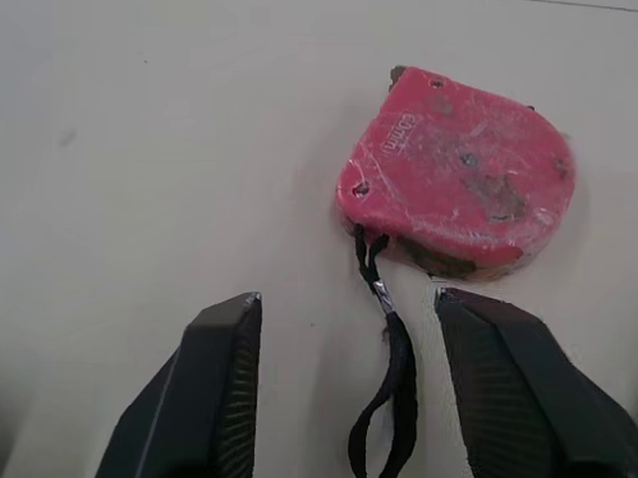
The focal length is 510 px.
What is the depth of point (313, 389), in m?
0.118
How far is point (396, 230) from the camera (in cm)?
12.9
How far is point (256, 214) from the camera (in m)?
0.148
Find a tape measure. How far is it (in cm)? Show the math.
Pixel: (458, 185)
Edge pixels: (367, 128), (556, 230)
Size in pixels = sqrt((556 - 367)**2 + (230 - 128)**2) = 215 px
Actual size ~ 5.7 cm
Distance = focal length * actual size / size in pixels = 510 * 5.7 / 215 = 13.5 cm
